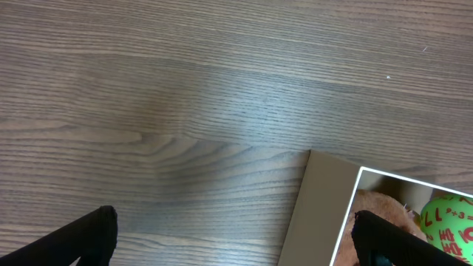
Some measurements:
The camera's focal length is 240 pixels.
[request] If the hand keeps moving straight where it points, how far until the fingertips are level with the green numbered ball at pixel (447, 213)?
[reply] Roughly 10cm.
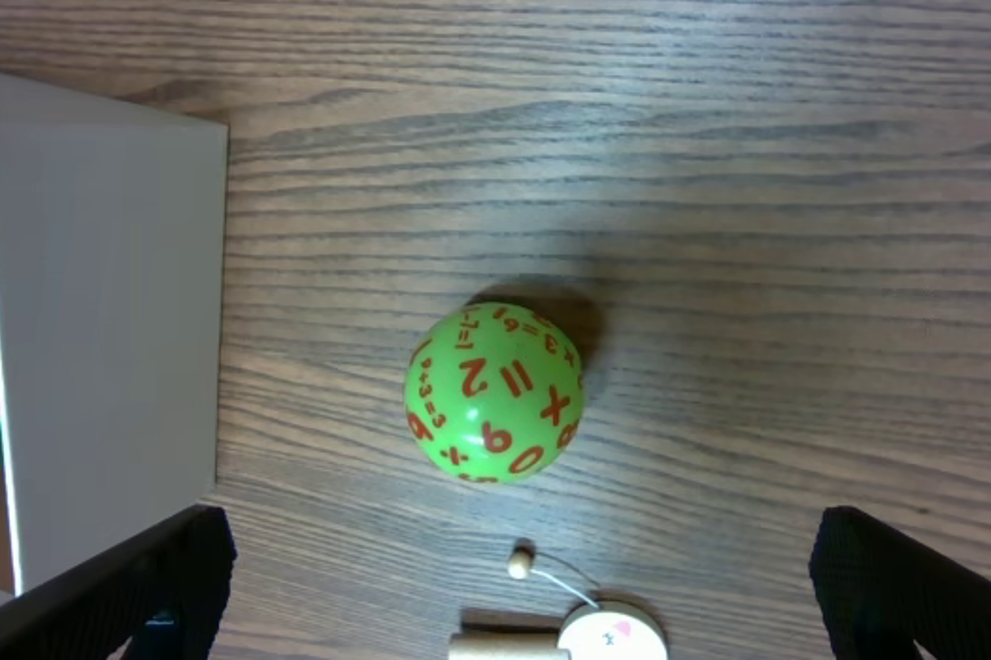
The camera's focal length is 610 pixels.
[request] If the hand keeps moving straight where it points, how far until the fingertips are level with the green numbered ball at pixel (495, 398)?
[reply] Roughly 9cm.
